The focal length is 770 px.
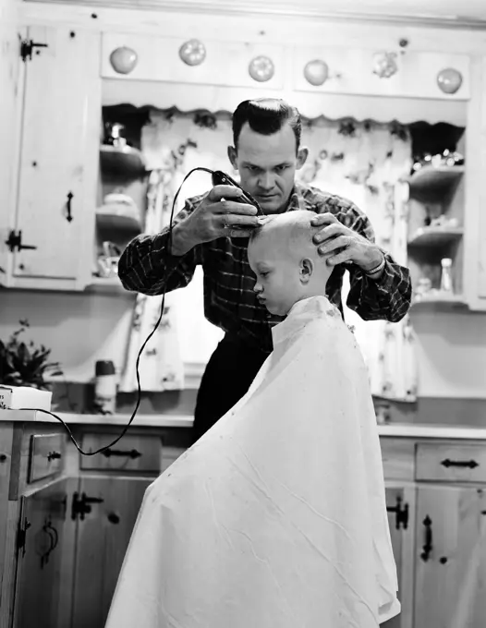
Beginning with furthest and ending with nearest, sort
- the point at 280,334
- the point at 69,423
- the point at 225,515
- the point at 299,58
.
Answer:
the point at 299,58 → the point at 69,423 → the point at 280,334 → the point at 225,515

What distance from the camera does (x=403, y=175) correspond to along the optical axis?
3248 millimetres

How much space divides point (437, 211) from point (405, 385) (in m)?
0.77

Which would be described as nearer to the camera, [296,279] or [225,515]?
[225,515]

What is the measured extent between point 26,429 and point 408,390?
1.78 m

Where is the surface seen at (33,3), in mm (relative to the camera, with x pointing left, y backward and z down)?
(869, -3180, -1290)

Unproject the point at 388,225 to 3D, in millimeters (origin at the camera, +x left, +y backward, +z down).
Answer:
(-613, -3229, -372)

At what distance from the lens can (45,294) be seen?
10.7 feet

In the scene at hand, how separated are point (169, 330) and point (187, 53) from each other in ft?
3.62

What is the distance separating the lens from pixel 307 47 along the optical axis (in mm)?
3064

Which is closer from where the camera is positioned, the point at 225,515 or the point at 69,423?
the point at 225,515

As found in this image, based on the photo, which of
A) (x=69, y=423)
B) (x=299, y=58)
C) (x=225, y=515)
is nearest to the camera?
(x=225, y=515)

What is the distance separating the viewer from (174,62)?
304 centimetres

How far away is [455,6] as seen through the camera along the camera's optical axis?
3176 millimetres

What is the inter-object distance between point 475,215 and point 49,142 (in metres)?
1.72

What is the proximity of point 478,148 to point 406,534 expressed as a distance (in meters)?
1.55

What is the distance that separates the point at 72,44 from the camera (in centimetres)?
304

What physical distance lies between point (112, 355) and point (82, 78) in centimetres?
113

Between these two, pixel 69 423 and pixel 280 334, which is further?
pixel 69 423

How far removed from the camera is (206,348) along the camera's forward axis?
10.5 feet

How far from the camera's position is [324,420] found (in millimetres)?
1342

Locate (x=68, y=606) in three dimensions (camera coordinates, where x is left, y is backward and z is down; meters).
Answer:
(0.57, -2.52, 0.96)

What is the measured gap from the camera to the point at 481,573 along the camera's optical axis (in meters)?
2.58
